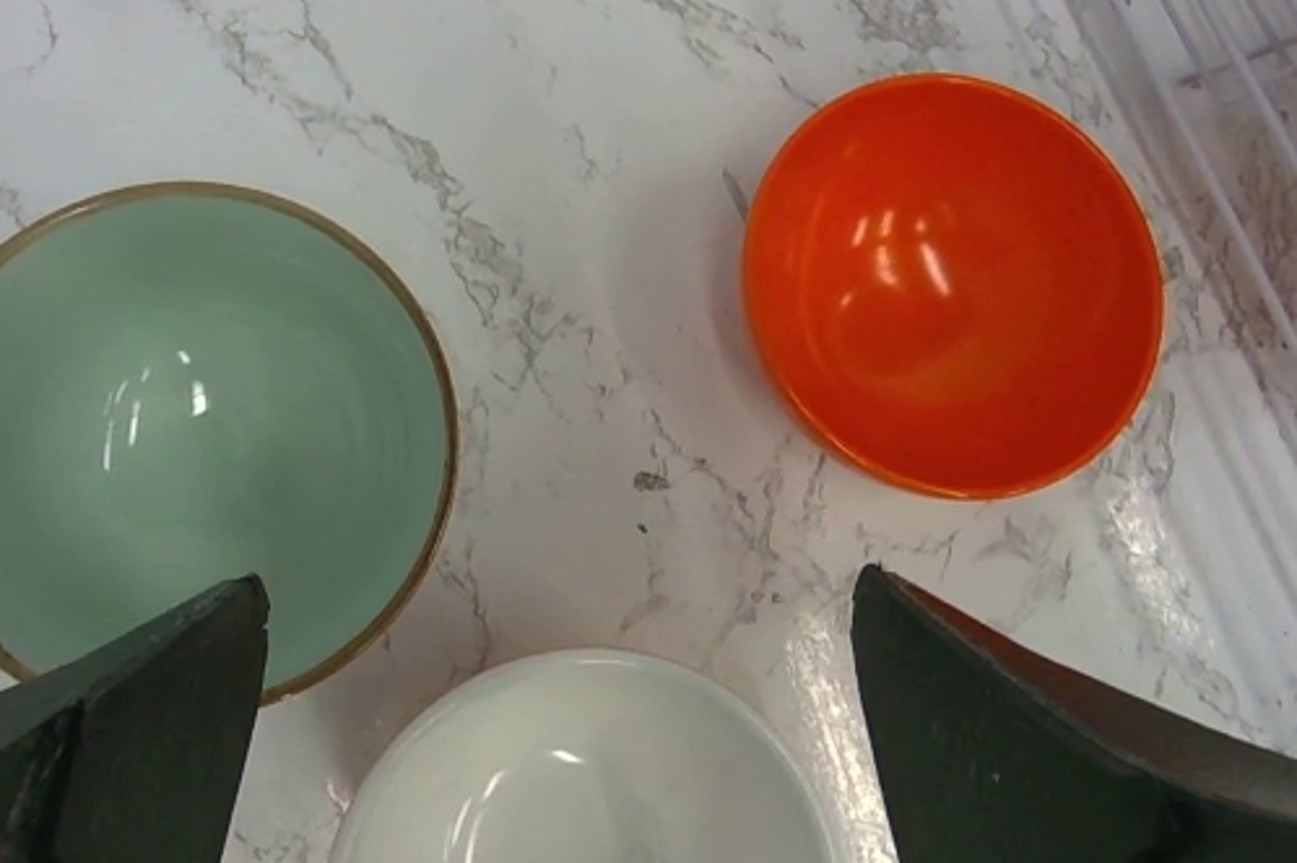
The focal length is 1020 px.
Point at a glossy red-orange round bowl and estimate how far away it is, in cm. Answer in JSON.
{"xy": [955, 261], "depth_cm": 29.1}
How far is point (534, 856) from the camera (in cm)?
26.5
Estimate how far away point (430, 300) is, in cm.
29.9
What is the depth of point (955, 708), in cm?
10.9
